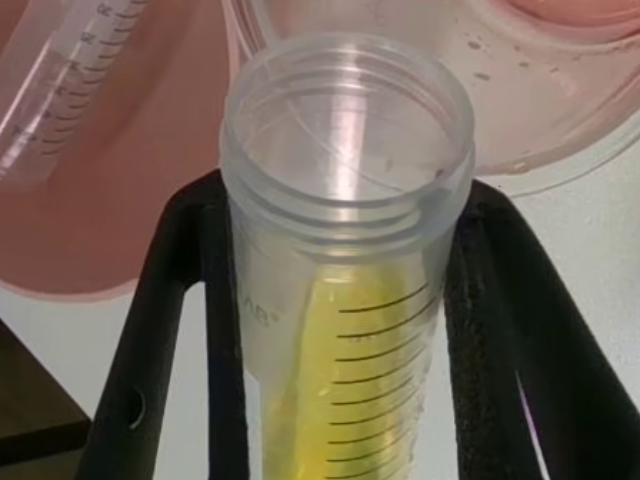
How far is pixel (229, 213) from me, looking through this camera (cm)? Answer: roughly 11.7 centimeters
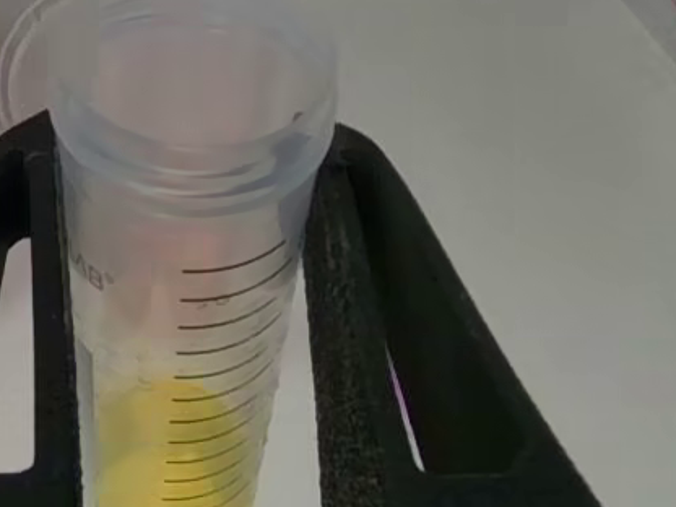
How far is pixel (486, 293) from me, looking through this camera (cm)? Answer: roughly 38.1 centimeters
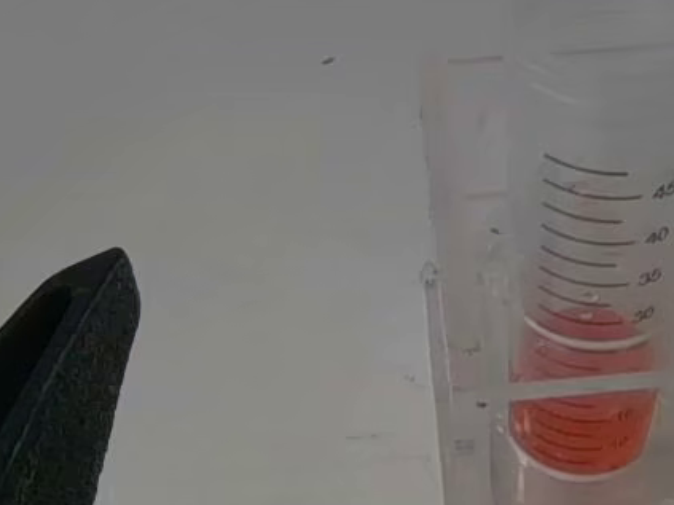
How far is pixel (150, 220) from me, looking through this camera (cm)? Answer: roughly 29.7 centimeters
